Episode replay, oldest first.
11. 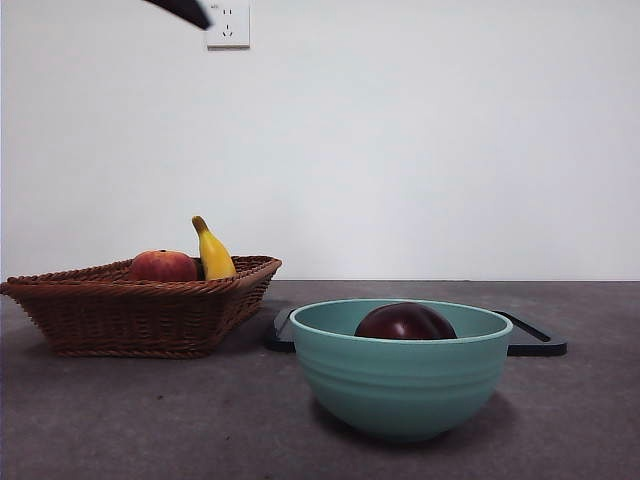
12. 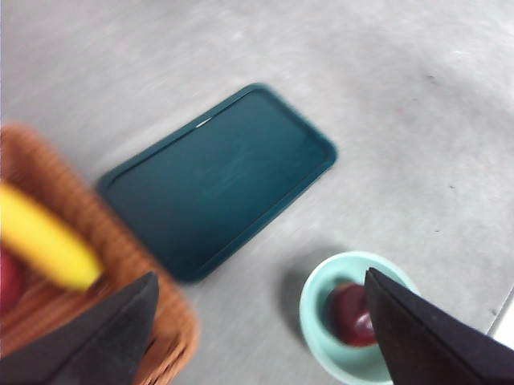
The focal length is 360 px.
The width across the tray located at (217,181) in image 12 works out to 0.165 metres.
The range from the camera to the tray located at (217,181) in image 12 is 0.435 metres.
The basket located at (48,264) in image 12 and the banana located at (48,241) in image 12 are 0.020 metres apart.
